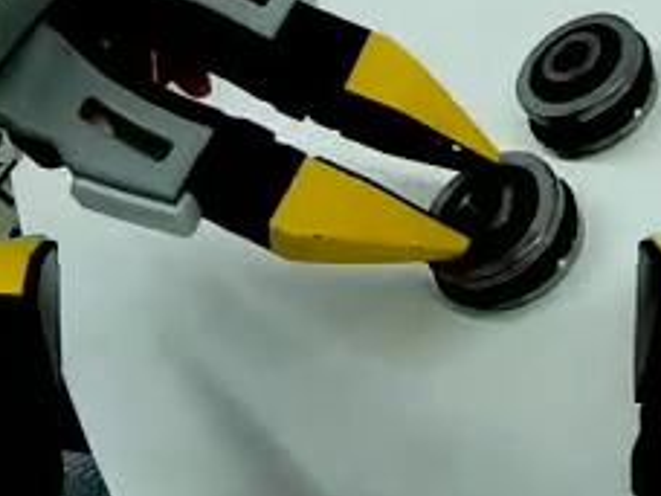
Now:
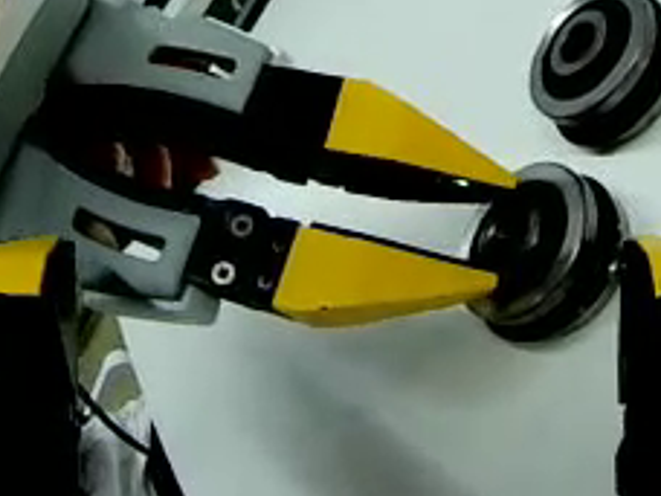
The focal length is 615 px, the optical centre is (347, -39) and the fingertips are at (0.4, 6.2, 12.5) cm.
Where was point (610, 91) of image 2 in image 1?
[590, 105]
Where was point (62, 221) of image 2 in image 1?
[67, 105]
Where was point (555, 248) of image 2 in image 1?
[522, 229]
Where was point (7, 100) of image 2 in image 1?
out of view
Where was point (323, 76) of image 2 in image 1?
[351, 24]
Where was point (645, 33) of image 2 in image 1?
[631, 64]
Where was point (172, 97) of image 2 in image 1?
[204, 10]
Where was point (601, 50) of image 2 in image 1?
[590, 69]
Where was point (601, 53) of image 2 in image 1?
[590, 71]
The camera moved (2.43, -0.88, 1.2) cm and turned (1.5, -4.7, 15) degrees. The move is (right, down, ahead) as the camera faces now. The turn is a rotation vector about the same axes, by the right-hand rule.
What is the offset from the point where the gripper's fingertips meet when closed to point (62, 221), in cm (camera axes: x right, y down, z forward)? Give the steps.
Same point in image 1: (67, 105)
Lens distortion: too large to triangulate
Depth ≈ 13.3 cm
Right of the camera ≈ -7.2 cm
Down from the camera ≈ 6.6 cm
Offset = (right, down, depth) - fingertips = (-7.2, 6.6, 13.3) - (0.4, 6.2, 12.5) = (-7.6, 0.4, 0.8) cm
Between the fingers? no
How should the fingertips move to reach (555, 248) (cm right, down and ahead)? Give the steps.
Same point in image 1: (522, 229)
Lens distortion: noticeable, but triangulation still works here
With the camera's turn undone = (522, 229) rotated by (-1.5, 4.7, -15) degrees = (649, 193)
Parallax in x = 649 - 555 = 94 px
Pixels from centre = 649 - 347 = 302 px
Depth = (focal length * move right - pixels from centre * move ahead) / parallax = (615 * 2.43 - 302 * 1.2) / 94 = (1494.45 - 362.4) / 94 = 1132.05 / 94 = 12.0 cm
Right of the camera ≈ 4.6 cm
Down from the camera ≈ 6.4 cm
Offset = (right, down, depth) - fingertips = (4.6, 6.4, 12.0) - (0.4, 6.2, 12.5) = (4.2, 0.2, -0.5) cm
Between the fingers? maybe
